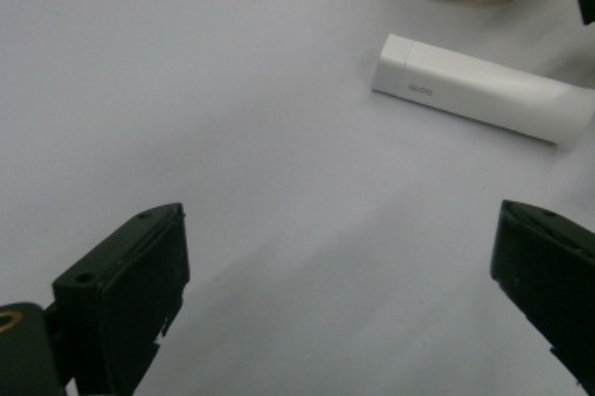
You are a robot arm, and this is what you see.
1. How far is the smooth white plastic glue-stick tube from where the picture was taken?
15.2 centimetres
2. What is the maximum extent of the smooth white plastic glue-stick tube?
9.1 centimetres
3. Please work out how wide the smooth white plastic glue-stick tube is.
2.4 centimetres
